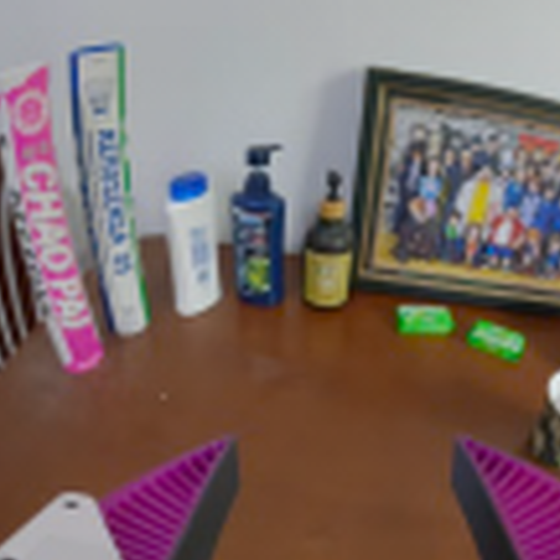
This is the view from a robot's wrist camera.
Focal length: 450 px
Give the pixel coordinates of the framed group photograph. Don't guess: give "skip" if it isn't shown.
(526, 199)
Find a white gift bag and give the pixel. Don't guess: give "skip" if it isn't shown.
skip
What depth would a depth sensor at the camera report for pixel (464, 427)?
501 mm
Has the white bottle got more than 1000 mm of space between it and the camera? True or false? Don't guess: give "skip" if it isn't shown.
false
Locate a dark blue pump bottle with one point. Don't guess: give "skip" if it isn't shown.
(261, 225)
